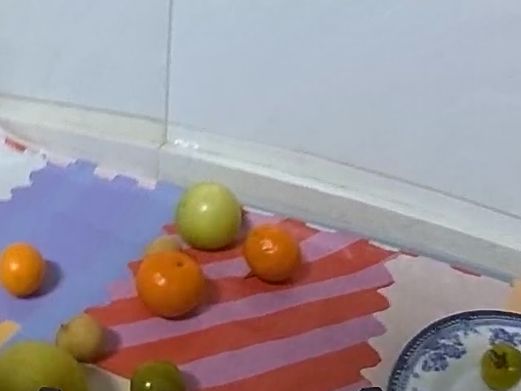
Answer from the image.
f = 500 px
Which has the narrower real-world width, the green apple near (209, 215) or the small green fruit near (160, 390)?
the small green fruit
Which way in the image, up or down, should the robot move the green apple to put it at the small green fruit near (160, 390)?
down
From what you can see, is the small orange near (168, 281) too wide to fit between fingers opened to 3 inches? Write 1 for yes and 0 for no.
0
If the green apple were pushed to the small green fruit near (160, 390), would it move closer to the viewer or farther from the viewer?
closer
